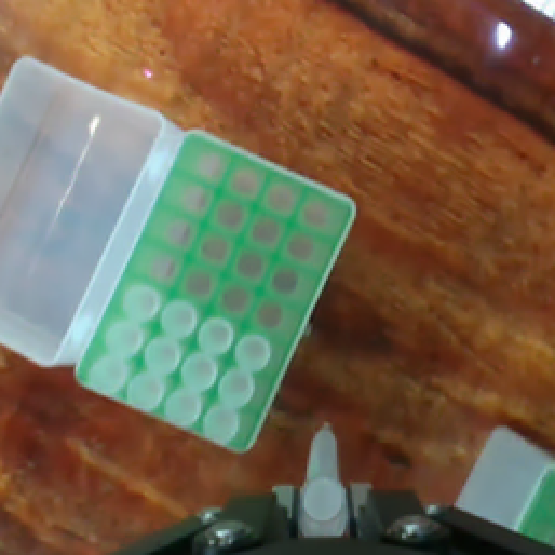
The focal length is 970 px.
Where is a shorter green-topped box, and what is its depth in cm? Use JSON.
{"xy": [132, 253], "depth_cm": 43.3}
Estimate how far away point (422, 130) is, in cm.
58.0
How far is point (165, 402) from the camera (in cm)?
42.5
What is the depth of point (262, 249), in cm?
43.8
